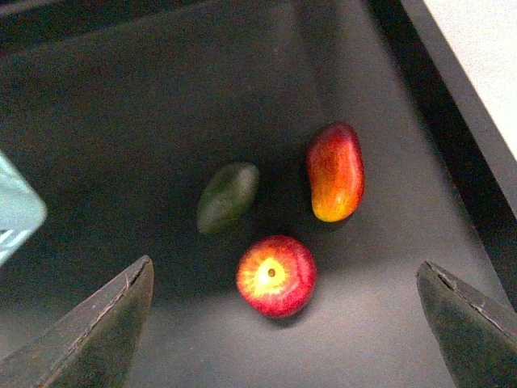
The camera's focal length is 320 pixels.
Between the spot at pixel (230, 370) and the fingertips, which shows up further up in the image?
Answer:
the fingertips
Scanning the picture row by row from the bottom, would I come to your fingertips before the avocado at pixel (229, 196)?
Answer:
yes
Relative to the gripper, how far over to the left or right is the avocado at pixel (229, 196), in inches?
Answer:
left by 1.7 in
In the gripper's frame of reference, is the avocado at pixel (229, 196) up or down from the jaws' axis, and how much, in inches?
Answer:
down by 4.3 in
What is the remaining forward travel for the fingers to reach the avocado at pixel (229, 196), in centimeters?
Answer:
23.8 cm
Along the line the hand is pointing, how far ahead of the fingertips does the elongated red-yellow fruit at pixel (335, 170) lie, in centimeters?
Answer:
24.5 cm
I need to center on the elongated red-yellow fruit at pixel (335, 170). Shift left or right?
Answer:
right
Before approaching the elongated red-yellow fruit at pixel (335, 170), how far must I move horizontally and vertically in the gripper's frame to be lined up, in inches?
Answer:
right by 3.0 in / down by 3.2 in
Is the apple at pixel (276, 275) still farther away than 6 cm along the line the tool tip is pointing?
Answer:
yes
